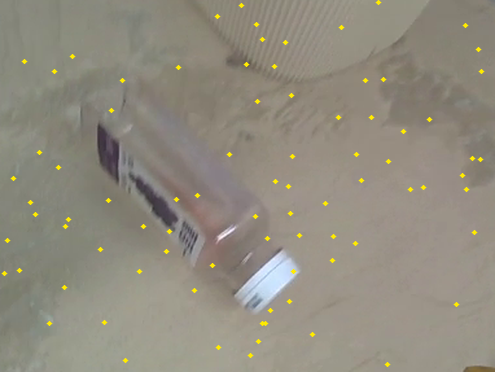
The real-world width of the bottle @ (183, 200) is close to 54 millimeters.
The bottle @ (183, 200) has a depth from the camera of 282 millimeters.
